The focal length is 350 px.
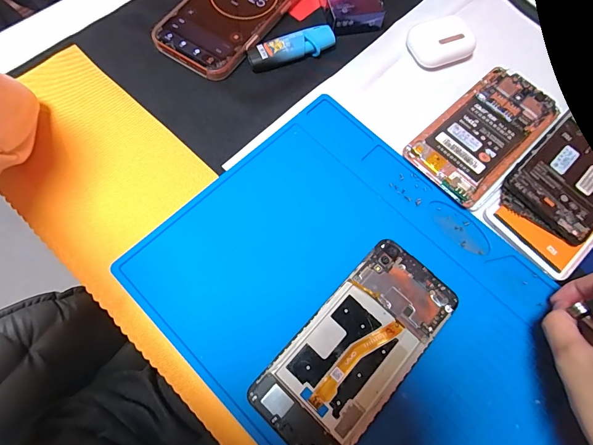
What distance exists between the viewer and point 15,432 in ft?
1.396

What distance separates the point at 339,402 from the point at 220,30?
32.7 cm

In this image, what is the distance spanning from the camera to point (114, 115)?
0.299 meters

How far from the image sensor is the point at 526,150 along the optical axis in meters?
0.291

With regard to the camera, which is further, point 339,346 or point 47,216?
point 47,216

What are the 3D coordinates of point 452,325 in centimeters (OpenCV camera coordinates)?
(11.3, 7.5, 25.1)

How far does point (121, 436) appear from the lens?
38.9 centimetres

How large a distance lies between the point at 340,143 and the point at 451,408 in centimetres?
21.2

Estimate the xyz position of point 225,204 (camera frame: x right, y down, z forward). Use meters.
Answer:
(-0.056, -0.014, 0.276)

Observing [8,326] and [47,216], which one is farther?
[8,326]

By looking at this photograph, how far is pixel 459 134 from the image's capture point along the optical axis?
0.298 m

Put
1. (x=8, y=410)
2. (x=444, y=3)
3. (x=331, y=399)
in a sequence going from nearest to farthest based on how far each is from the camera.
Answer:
(x=331, y=399)
(x=444, y=3)
(x=8, y=410)

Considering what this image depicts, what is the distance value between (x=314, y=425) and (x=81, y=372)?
15.25 inches

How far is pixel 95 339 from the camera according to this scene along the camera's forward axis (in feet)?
1.537

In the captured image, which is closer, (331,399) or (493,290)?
(331,399)

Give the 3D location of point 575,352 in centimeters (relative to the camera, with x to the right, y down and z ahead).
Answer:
(15.8, 7.3, 19.7)

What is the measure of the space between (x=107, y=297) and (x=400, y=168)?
248 mm

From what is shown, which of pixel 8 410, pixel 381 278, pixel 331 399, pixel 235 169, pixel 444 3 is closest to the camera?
pixel 331 399

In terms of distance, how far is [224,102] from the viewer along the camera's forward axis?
0.308 metres

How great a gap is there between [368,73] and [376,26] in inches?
2.21

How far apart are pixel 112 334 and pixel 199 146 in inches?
13.10

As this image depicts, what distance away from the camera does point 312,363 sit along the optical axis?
23.4cm

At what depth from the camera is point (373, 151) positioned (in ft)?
0.979
